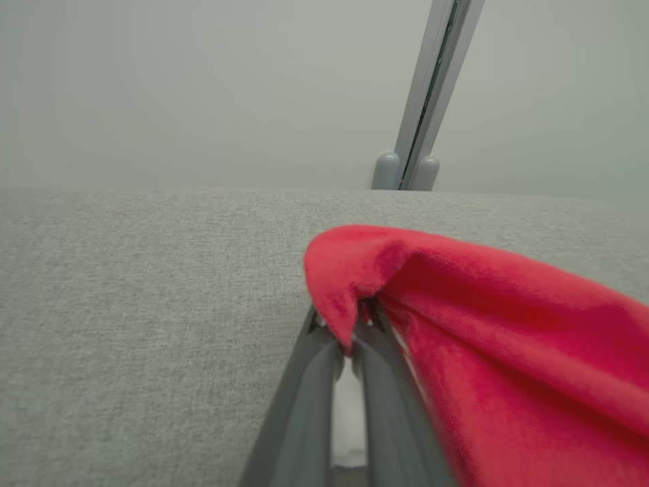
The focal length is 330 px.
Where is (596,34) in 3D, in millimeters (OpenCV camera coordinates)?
(402, -313, 456)

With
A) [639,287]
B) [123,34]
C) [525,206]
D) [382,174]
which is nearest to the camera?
[639,287]

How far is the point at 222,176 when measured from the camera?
0.57m

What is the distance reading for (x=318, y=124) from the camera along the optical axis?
526 millimetres

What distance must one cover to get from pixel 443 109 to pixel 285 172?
27.7cm

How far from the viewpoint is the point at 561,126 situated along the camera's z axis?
55.8cm

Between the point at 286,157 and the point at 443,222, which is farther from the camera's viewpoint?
the point at 286,157

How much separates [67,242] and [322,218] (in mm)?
137

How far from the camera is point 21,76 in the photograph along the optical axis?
1.453ft

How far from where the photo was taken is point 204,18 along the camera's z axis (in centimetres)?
42.0

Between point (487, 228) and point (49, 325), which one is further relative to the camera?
point (487, 228)

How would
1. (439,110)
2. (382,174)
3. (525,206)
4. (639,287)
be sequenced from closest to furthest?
(639,287), (525,206), (439,110), (382,174)

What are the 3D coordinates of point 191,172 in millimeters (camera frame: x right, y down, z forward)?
(-213, -115, 560)

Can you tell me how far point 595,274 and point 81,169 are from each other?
2.153 ft

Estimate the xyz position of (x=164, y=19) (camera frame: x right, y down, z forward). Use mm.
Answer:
(-191, -268, 416)

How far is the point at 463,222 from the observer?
23.1cm

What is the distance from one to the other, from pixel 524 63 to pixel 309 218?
0.48 metres

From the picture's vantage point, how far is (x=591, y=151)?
59.9 cm

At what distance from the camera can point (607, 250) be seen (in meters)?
0.22

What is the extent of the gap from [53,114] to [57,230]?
0.41 m

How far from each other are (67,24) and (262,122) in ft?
0.81

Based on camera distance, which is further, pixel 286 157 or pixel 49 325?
pixel 286 157

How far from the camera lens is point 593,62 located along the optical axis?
0.48 metres
